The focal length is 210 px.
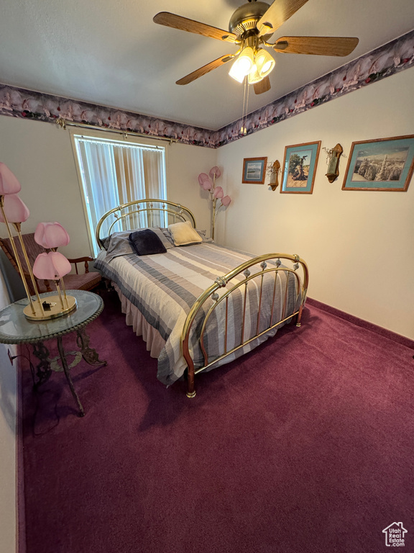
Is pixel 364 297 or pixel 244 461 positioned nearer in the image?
pixel 244 461

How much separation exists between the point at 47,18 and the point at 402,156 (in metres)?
2.94

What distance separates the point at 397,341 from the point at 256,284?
1.63m

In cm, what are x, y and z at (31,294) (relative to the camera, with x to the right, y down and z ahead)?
(-193, 20, 229)

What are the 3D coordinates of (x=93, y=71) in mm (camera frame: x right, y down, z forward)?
(-1089, -1968, 2004)

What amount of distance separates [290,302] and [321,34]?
2240 millimetres

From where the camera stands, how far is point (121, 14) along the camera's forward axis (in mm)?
1393

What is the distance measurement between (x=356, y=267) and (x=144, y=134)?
3361 millimetres

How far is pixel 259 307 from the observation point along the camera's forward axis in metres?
1.79

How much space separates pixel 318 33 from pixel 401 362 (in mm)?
2820

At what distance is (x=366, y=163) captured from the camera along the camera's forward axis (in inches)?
81.7

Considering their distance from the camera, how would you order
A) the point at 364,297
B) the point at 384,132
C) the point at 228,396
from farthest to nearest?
the point at 364,297
the point at 384,132
the point at 228,396

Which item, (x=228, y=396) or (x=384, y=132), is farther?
(x=384, y=132)

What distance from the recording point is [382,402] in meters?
1.54

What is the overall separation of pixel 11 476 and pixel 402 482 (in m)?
1.99

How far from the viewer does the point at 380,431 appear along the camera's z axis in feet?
4.42

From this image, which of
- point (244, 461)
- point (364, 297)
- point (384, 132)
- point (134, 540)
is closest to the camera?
point (134, 540)

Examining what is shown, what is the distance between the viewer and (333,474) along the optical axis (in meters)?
1.14

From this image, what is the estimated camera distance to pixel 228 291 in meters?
1.49

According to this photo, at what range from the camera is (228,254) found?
2672 mm

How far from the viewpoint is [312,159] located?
248 cm

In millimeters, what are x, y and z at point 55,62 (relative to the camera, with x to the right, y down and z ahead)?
(-1347, -1904, 1854)

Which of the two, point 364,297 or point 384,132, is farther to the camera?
point 364,297
